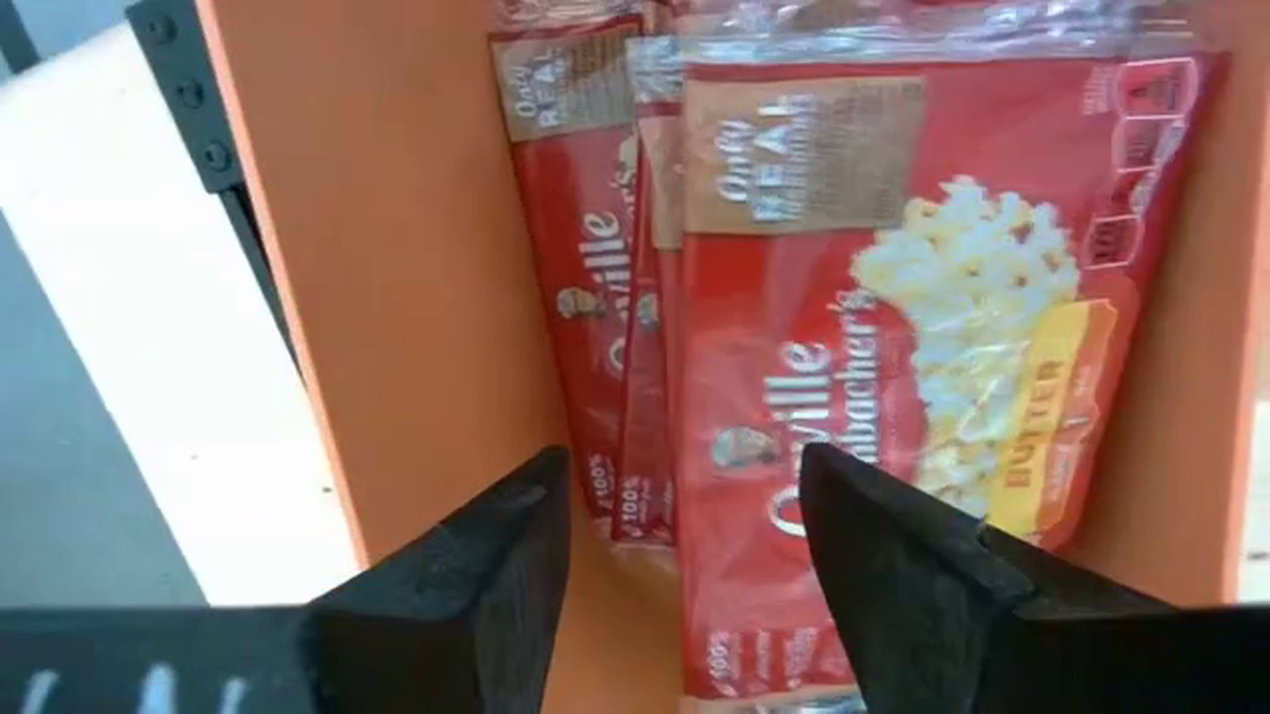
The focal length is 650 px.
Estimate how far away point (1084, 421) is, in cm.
15.5
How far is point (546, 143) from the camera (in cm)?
19.0
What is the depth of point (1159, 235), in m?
0.142
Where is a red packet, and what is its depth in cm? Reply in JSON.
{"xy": [933, 189], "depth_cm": 13.6}
